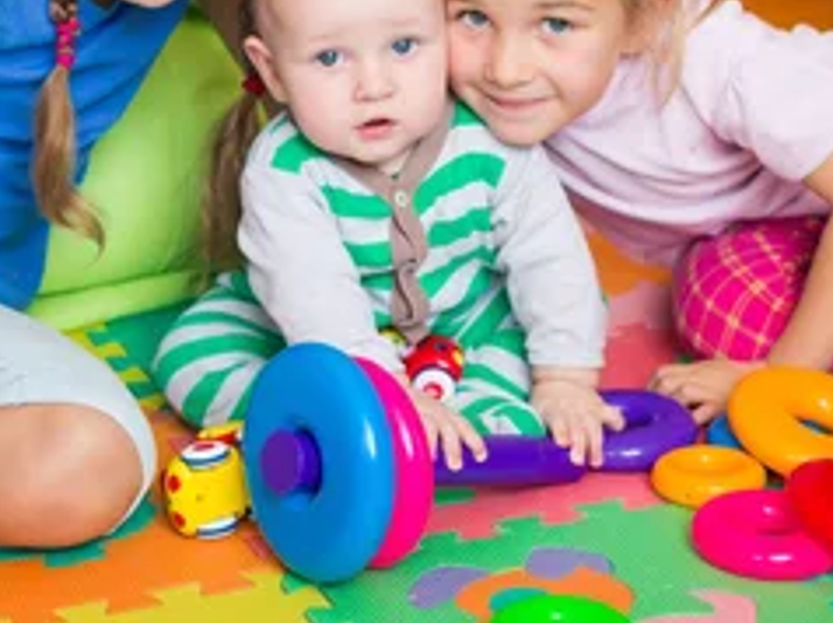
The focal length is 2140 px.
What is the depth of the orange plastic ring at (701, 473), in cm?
169.1
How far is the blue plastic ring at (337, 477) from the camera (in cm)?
153.0
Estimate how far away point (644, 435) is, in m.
1.752
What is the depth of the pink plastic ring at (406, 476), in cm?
151.0
